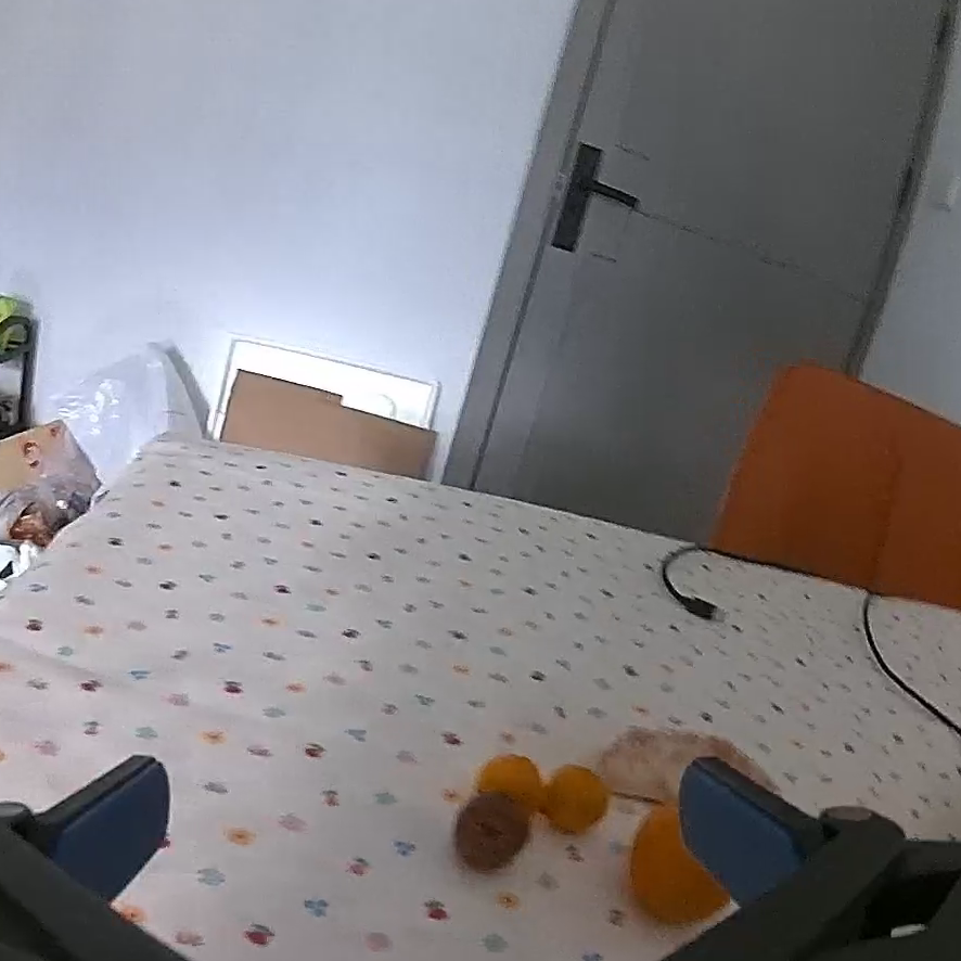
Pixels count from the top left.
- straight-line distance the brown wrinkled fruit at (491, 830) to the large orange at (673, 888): 0.065 m
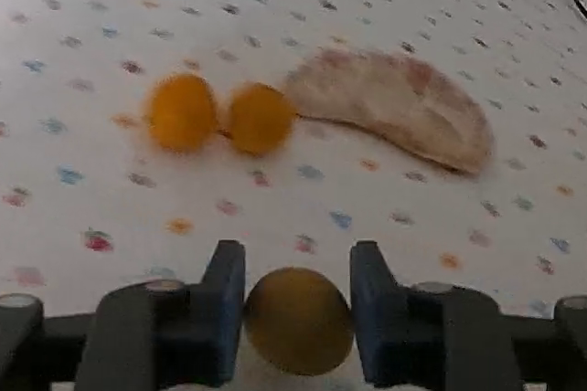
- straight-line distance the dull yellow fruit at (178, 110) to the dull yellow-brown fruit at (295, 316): 0.107 m
